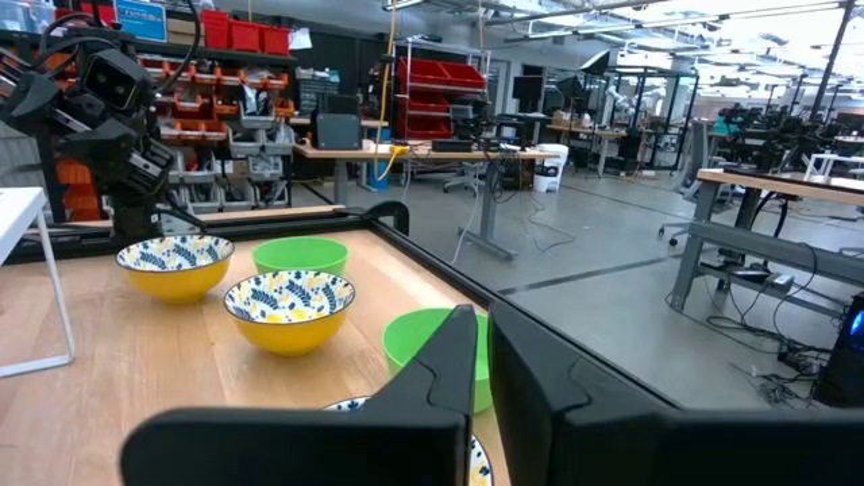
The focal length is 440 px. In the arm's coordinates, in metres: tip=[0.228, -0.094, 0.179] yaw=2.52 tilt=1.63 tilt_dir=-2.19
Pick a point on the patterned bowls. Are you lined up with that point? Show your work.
Patterned bowls: pixel (290, 309)
Spot straight below the gripper: below the image
Offset right in the image ≈ -0.157 m
Offset up in the image ≈ 0.331 m
Image right, in the arm's axes = (cos(yaw), sin(yaw)) = (cos(2.52), sin(2.52)) = (-0.813, 0.582)
Image up, in the arm's axes = (-sin(yaw), cos(yaw)) = (-0.582, -0.813)
Move = offset right × image right + offset up × image up = -0.157 × (-0.813, 0.582) + 0.331 × (-0.582, -0.813) = (-0.065, -0.360) m
New position = tip + move = (0.228, -0.094) + (-0.065, -0.360) = (0.163, -0.454) m
Distance to move = √((-0.065)² + (-0.360)²) = 0.366 m
Lined up (within 0.02 m)? 0.366 ≥ 0.02, so no
